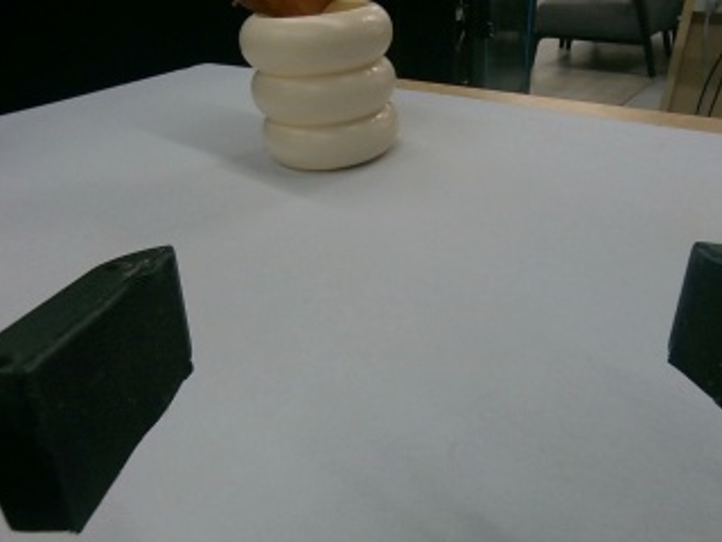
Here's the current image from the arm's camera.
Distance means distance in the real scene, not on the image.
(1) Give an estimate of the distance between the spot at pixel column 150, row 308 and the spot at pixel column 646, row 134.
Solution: Close to 38.6 centimetres.
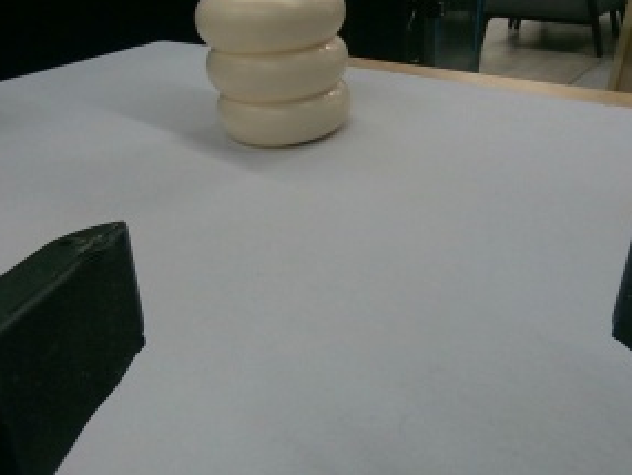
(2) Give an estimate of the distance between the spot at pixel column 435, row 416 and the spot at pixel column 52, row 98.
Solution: Close to 52.5 centimetres.
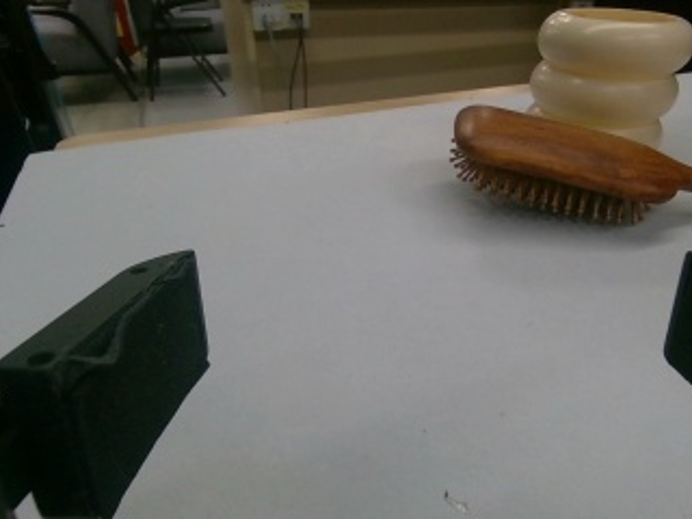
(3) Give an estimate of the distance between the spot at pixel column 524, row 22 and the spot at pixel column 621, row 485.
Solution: Close to 184.0 centimetres.
